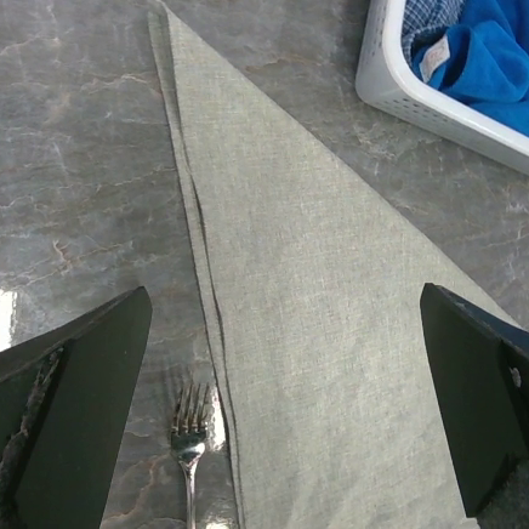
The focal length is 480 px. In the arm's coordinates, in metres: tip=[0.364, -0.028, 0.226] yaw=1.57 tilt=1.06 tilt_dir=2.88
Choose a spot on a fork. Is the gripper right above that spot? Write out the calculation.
Fork: at (188, 426)
Spot straight below the gripper: (164, 298)
Error right in the image ≈ 0.020 m
Error up in the image ≈ -0.093 m
Image right, in the arm's axes = (cos(yaw), sin(yaw)) = (cos(1.57), sin(1.57)) = (0.001, 1.000)
Image up, in the arm's axes = (-sin(yaw), cos(yaw)) = (-1.000, 0.001)
Move = error right × image right + error up × image up = 0.020 × (0.001, 1.000) + (-0.093) × (-1.000, 0.001) = (0.093, 0.020) m
Goal = tip + move = (0.364, -0.028) + (0.093, 0.020) = (0.457, -0.008) m
Distance to move = √(0.093² + 0.020²) = 0.095 m
Lined up (within 0.02 m)? 0.095 ≥ 0.02, so no
